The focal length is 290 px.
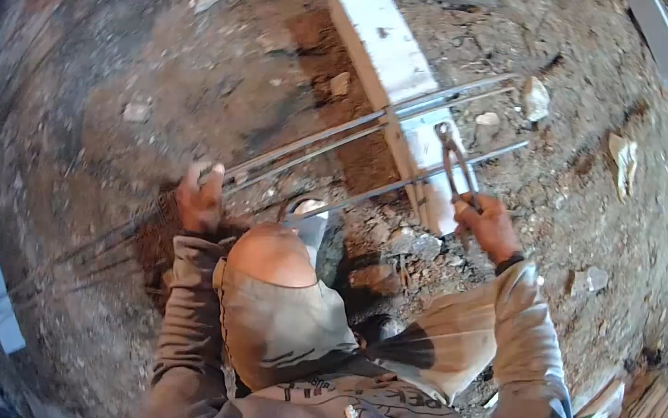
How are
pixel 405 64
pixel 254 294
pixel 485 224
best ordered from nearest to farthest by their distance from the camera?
pixel 254 294, pixel 485 224, pixel 405 64

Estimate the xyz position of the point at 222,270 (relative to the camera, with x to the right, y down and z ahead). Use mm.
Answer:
(-115, 64, 277)

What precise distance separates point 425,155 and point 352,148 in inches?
10.01

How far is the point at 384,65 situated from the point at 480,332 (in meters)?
0.527

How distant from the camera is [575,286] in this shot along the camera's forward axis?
682mm

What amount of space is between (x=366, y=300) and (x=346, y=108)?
0.486m

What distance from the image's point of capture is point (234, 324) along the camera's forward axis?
0.280 metres

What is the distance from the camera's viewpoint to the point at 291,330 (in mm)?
278

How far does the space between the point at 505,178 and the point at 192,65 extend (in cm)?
96.9

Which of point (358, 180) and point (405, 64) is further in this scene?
point (358, 180)

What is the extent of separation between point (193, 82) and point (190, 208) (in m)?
0.548

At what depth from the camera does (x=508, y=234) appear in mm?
363

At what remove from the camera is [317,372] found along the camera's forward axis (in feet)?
1.257

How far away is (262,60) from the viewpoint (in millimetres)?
694

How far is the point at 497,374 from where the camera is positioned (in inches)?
12.22

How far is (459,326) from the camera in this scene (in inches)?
18.81

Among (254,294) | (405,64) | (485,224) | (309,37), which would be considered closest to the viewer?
(254,294)

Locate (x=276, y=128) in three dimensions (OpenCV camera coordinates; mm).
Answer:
(-149, -205, 709)

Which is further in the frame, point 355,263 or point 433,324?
point 355,263

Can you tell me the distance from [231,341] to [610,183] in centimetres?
116.6

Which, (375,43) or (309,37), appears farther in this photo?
(309,37)

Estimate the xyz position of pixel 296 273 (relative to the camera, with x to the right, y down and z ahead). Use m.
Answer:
(-0.037, 0.063, 0.274)

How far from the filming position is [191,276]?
340 mm
